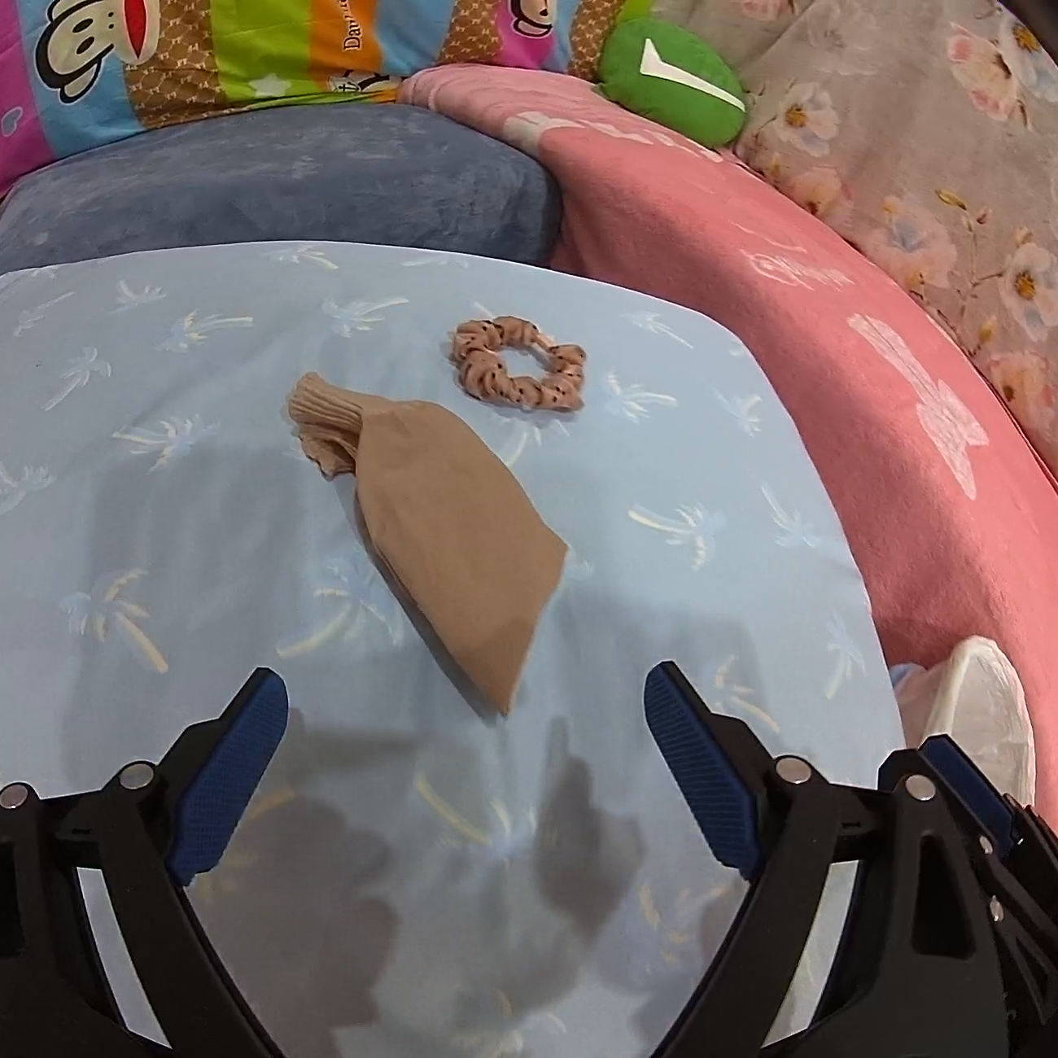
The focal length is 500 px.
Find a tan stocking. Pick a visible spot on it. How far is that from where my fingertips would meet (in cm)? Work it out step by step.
Where the fingertips would meet: pixel (466, 662), depth ≈ 13.1 cm
Tan stocking: pixel (456, 538), depth ≈ 17.3 cm
Forward = object depth - fingertip depth = 17.3 - 13.1 = 4.2 cm
Right of the fingertips ≈ -0.3 cm
Down from the fingertips ≈ -3.3 cm
Total distance = sqrt(forward^2 + right^2 + down^2) = sqrt(4.2^2 + (-0.3)^2 + (-3.3)^2) = 5.3 cm
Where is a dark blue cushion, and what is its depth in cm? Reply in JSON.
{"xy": [294, 196], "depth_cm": 39.8}
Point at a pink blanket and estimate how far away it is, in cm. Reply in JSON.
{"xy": [888, 424], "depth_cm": 30.3}
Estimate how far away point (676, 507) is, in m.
0.23
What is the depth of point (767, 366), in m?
0.39
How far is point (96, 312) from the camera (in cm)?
24.0
